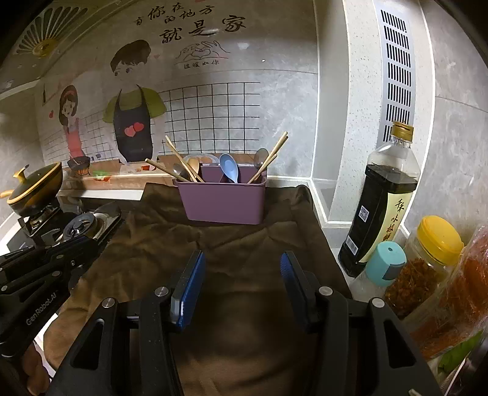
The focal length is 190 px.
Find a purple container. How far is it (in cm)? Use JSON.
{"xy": [216, 199], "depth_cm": 38.8}
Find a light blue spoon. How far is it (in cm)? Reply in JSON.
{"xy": [227, 164], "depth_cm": 40.8}
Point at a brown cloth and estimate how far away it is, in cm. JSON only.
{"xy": [243, 344], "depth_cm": 19.9}
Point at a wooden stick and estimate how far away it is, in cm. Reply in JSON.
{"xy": [182, 179], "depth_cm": 38.5}
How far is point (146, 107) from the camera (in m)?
0.44
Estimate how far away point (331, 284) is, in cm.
23.8
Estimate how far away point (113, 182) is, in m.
0.59
